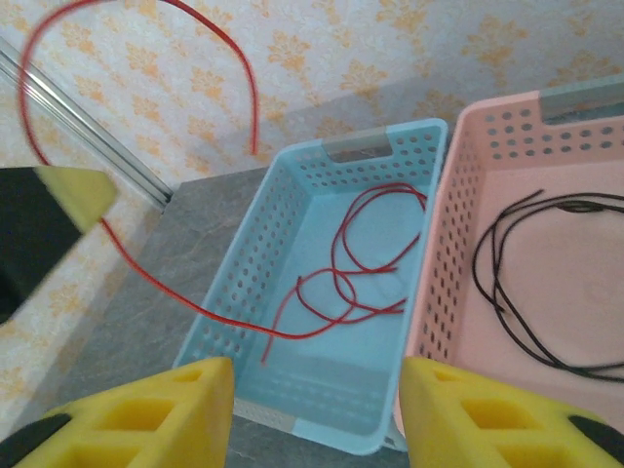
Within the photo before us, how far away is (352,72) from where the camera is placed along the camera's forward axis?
44.6 cm

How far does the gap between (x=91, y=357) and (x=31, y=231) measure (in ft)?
1.605

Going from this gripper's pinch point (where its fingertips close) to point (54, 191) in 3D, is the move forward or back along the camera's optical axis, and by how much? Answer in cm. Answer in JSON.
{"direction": "forward", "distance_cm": 7.4}

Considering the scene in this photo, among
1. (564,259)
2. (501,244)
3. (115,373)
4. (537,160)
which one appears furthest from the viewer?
(115,373)

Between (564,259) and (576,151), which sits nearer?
(564,259)

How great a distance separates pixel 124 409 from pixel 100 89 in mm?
662

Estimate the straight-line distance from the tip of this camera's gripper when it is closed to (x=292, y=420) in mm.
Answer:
189

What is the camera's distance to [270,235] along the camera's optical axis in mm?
449

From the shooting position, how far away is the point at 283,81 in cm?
48.5

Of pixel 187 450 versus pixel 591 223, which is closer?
pixel 187 450

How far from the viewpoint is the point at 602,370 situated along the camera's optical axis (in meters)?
0.256

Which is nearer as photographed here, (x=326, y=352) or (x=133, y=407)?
(x=133, y=407)

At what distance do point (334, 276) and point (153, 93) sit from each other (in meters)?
0.401

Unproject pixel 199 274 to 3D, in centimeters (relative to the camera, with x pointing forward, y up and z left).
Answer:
(54.6, -6.3, 16.7)

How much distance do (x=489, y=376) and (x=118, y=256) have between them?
2.199 feet

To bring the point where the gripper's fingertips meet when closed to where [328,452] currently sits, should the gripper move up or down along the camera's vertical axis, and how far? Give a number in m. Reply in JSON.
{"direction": "down", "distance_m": 0.150}

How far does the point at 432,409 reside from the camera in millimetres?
69

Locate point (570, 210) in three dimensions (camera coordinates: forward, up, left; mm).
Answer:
(331, 18, -223)

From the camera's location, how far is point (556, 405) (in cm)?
6.7

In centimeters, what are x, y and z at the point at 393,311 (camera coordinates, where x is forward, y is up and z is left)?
(35.5, -7.5, -7.2)

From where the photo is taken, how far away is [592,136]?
1.085ft

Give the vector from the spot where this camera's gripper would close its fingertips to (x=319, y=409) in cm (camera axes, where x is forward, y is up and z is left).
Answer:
(24.6, -12.4, -0.3)

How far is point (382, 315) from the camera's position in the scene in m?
0.362

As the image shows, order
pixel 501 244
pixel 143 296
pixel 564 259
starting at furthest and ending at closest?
1. pixel 143 296
2. pixel 501 244
3. pixel 564 259

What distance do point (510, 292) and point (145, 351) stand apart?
0.446 m

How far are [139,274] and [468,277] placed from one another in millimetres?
515

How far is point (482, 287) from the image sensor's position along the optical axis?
1.087 ft
